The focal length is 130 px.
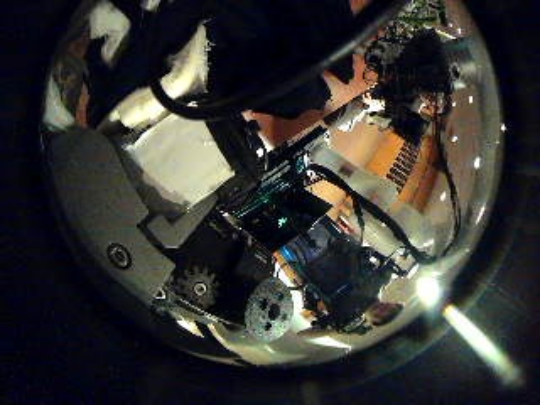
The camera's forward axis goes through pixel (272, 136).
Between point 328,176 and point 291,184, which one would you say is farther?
point 291,184

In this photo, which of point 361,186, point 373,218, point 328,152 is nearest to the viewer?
point 373,218

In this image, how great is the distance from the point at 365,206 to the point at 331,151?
23.2 cm

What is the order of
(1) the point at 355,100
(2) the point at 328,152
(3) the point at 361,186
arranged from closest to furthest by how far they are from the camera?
(3) the point at 361,186
(2) the point at 328,152
(1) the point at 355,100

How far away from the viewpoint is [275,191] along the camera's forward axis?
1.490ft

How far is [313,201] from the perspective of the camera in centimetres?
47.1

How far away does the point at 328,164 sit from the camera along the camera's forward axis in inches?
15.81

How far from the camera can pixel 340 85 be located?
31.5 cm

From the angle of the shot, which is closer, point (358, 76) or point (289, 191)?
point (358, 76)

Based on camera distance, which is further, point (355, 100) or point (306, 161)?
point (355, 100)

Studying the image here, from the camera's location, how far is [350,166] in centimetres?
36.0

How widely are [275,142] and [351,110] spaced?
2.645 feet

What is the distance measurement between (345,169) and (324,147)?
11.7 cm

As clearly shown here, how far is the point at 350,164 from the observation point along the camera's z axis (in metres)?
0.367

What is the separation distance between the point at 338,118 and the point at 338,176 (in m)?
0.629

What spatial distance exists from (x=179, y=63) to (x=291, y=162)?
400 millimetres

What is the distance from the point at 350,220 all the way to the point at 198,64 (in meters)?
0.429

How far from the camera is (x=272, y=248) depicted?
1.115ft

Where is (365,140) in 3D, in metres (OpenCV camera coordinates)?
(2.423, 0.110, 2.848)

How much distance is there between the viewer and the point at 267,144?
272 millimetres

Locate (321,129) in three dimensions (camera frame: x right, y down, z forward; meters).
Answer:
(0.188, -0.029, 0.467)

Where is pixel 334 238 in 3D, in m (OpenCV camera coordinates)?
(0.391, 0.634, 0.600)

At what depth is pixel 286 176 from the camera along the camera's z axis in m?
0.445
